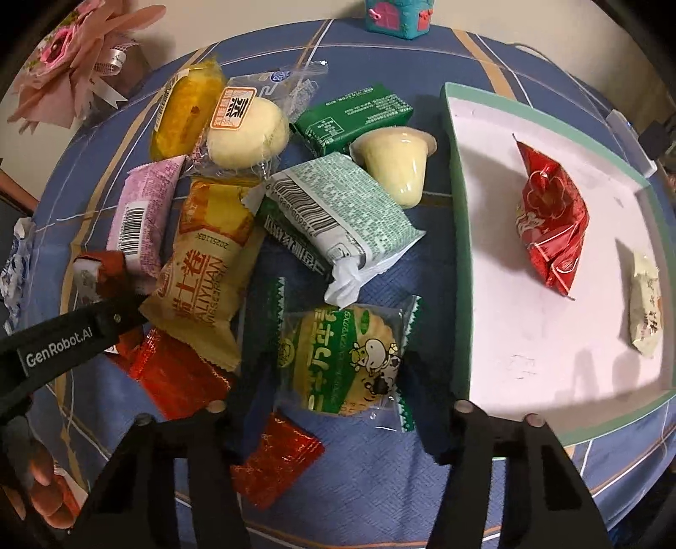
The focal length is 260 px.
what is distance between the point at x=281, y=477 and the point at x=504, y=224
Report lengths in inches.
About 7.5 in.

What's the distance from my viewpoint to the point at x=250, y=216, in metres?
About 0.118 m.

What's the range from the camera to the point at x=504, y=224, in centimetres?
About 13.1 cm.

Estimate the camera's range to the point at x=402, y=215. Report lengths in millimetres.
About 116 mm.

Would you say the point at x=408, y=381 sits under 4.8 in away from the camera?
Yes.

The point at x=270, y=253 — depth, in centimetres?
About 14.0 cm.

